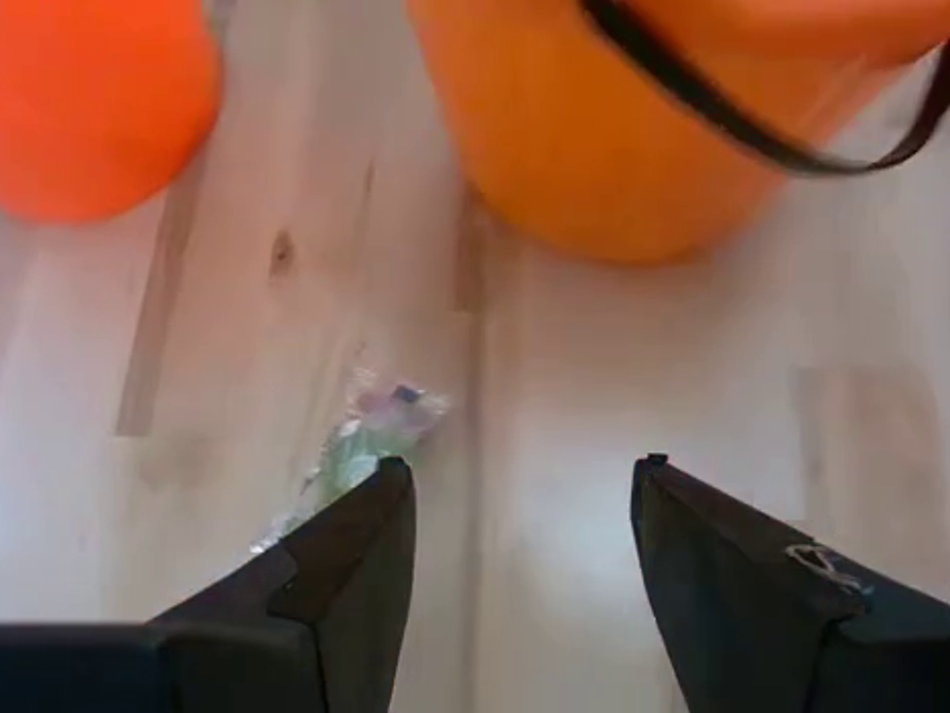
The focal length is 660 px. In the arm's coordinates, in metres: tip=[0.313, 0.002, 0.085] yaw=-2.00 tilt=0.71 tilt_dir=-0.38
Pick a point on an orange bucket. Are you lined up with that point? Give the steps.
Orange bucket: at (43, 98)
Where the gripper would land if lowered vertically: (515, 546)
Gap right in the picture ≈ -0.132 m
Gap up in the picture ≈ 0.119 m
Picture right, in the arm's axes = (cos(yaw), sin(yaw)) = (cos(-2.00), sin(-2.00)) = (-0.416, -0.909)
Picture up, in the arm's axes = (-sin(yaw), cos(yaw)) = (0.909, -0.416)
Move = gap right × picture right + gap up × picture up = -0.132 × (-0.416, -0.909) + 0.119 × (0.909, -0.416) = (0.163, 0.070) m
Goal = tip + move = (0.313, 0.002) + (0.163, 0.070) = (0.476, 0.072) m
Distance to move = √(0.163² + 0.070²) = 0.177 m
Lined up (within 0.02 m)? 0.177 ≥ 0.02, so no
